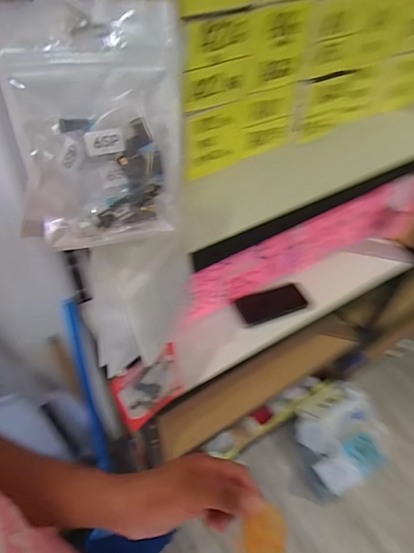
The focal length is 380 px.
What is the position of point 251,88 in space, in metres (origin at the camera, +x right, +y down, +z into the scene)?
(0.058, -0.243, 0.501)

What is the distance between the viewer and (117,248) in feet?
1.110

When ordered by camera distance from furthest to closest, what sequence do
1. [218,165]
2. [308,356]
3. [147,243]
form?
[308,356], [218,165], [147,243]

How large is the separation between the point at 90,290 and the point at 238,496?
0.535 metres

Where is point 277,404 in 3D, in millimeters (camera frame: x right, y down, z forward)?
(251, 459, 1349)

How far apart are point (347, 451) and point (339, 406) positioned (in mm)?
140

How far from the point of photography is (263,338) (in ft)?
2.545

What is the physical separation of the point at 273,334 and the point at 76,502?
49.8cm

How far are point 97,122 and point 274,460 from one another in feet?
4.745

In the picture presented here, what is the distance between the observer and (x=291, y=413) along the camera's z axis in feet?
4.405

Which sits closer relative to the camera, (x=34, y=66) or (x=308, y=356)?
(x=34, y=66)

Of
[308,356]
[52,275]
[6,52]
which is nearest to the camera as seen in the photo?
[6,52]

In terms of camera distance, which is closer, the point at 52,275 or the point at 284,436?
the point at 52,275

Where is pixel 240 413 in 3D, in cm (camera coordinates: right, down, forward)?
(9.1, 36.9, 101.6)

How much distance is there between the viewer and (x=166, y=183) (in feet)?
0.916

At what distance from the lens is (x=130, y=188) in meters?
0.271

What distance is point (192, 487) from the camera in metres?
0.358

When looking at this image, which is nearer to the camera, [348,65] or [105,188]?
[105,188]

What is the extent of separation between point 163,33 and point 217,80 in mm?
256

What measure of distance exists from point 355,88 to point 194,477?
599mm

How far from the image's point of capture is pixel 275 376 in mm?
1073

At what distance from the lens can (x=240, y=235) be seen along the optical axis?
1.533 ft

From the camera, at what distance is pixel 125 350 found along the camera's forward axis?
393mm
